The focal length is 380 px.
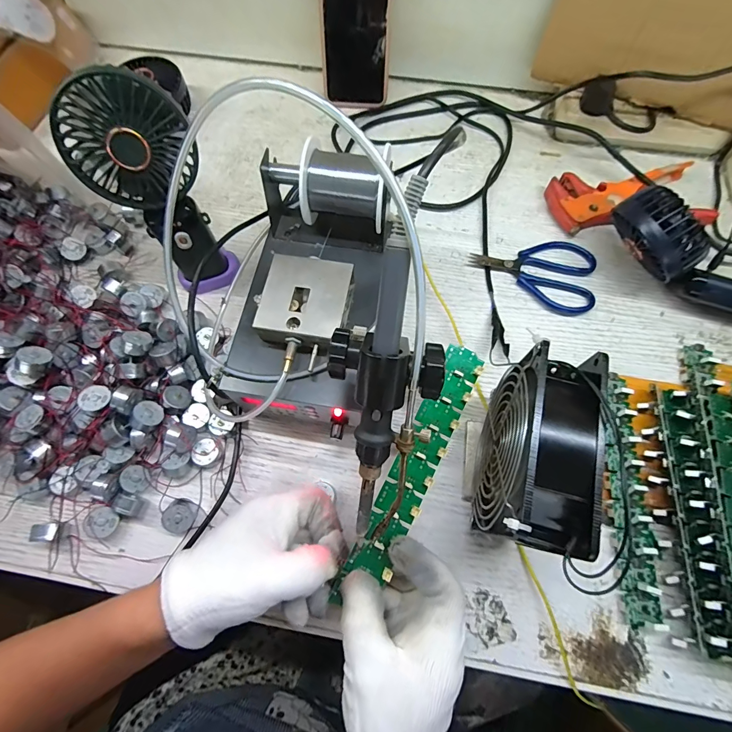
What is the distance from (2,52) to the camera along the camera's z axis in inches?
16.01

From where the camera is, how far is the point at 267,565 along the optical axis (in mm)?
226

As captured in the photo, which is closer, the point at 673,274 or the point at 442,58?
the point at 673,274

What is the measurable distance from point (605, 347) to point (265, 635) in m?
0.497

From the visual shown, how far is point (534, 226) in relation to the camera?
418 millimetres

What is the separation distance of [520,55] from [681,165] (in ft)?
0.757

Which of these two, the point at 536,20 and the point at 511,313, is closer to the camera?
the point at 511,313

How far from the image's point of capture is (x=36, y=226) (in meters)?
0.388

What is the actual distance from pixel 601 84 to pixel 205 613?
604 mm

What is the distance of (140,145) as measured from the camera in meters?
0.267

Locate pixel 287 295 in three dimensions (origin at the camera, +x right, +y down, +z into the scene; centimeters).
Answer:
(-5.8, -5.3, 28.1)

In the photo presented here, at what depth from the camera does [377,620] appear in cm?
22.8

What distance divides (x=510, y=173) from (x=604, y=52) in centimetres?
15.4

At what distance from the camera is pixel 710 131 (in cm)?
41.7

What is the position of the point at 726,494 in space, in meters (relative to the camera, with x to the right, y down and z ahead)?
(0.274, 0.098, 0.287)

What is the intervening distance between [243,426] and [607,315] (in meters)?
0.368

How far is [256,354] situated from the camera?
0.967ft

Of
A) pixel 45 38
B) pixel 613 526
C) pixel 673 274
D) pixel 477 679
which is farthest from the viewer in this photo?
pixel 477 679

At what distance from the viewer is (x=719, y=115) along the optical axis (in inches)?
15.93

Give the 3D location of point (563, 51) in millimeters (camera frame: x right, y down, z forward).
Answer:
(222, -354, 424)

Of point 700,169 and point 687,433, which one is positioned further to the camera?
point 700,169

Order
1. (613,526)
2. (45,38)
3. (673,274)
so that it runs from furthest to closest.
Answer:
(45,38) → (673,274) → (613,526)

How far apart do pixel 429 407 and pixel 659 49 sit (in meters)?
0.471
